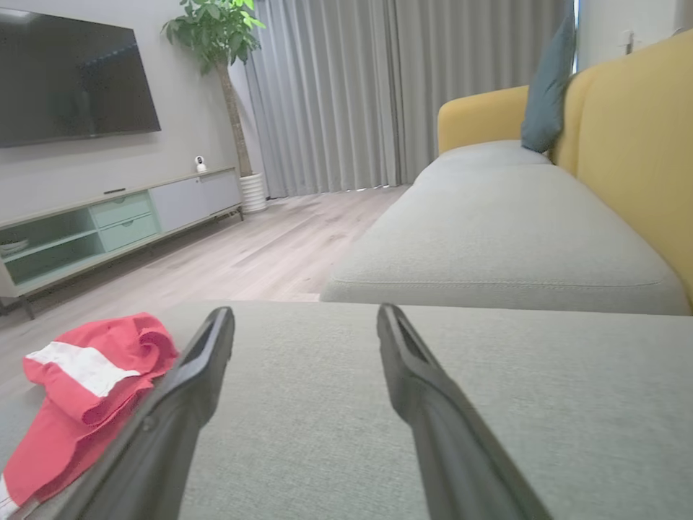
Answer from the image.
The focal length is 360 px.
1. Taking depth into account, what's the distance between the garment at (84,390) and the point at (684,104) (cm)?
91.3 cm.
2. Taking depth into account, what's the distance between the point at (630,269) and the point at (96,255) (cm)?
240.8 cm.
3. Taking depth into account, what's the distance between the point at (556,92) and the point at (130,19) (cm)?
285.9 cm.
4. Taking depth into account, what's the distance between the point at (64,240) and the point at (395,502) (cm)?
228.1 cm.
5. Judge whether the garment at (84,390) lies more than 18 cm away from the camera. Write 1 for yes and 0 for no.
1
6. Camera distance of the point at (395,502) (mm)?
200 mm.
